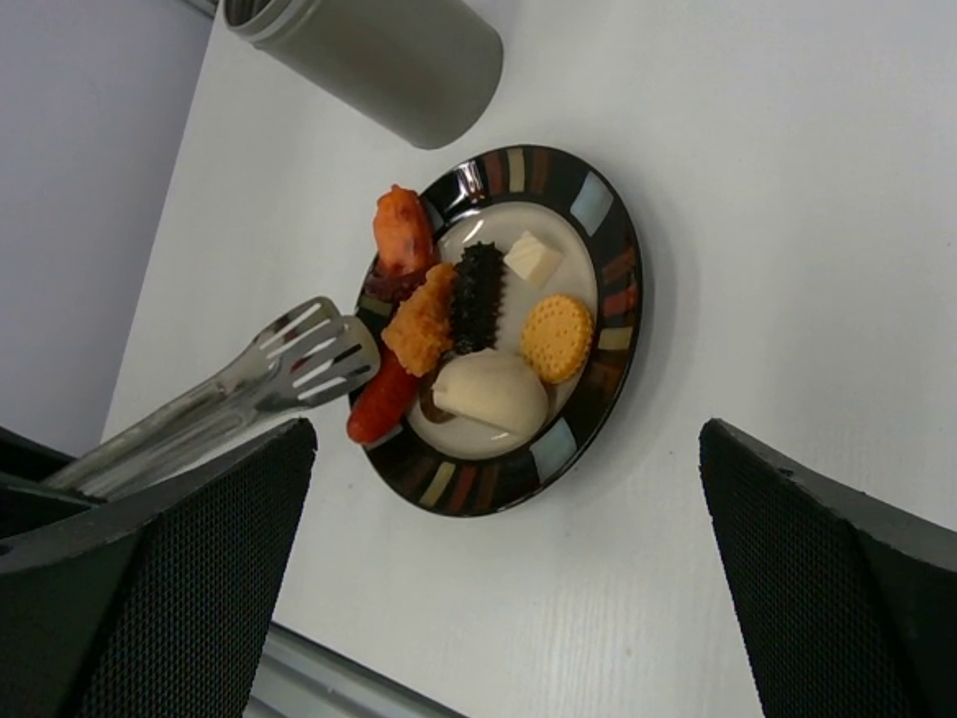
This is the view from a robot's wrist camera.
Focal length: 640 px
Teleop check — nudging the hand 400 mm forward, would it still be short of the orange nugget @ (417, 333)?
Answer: No.
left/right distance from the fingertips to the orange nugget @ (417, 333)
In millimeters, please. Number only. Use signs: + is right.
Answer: -54
